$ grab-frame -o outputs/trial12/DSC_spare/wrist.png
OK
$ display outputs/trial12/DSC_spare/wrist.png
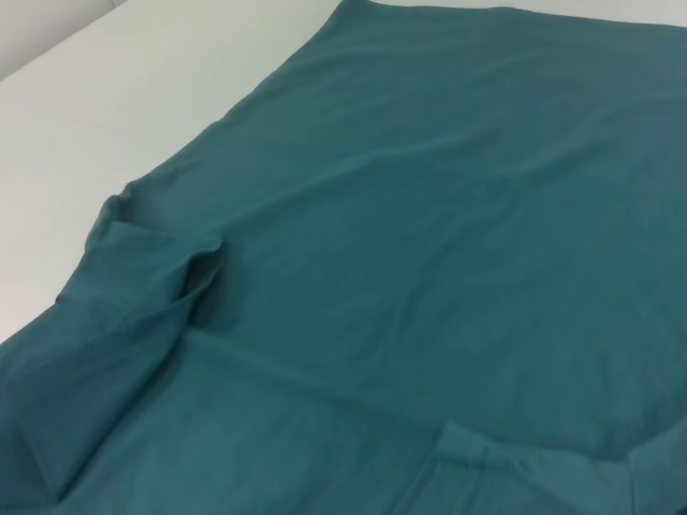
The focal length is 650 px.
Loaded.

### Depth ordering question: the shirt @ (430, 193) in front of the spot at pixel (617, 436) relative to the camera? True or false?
false

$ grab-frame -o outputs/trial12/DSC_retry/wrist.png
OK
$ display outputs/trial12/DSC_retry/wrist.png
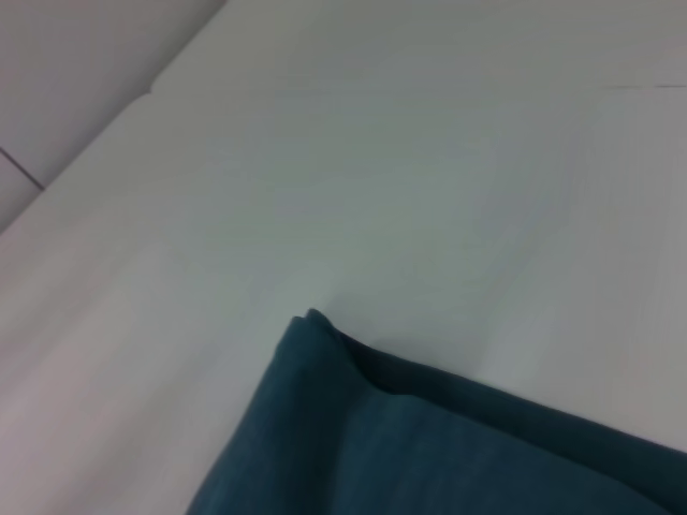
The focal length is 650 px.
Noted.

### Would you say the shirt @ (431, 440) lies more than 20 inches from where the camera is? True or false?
false

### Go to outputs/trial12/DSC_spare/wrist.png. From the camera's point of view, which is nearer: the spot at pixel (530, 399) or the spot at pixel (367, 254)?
the spot at pixel (530, 399)

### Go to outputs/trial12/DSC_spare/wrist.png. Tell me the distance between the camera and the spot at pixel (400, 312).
15.1 inches

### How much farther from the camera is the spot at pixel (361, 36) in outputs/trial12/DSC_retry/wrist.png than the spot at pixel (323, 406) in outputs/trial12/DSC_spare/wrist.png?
9.9 inches

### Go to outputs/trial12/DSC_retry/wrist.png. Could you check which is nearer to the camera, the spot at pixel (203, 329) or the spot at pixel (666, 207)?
the spot at pixel (666, 207)

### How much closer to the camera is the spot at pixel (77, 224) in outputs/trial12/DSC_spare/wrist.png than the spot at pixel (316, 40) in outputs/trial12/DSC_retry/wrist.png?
4.5 inches

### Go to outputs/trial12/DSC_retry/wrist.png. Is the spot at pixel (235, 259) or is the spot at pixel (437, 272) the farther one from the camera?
the spot at pixel (235, 259)

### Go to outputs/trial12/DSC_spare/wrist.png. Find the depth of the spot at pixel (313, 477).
12.4 inches

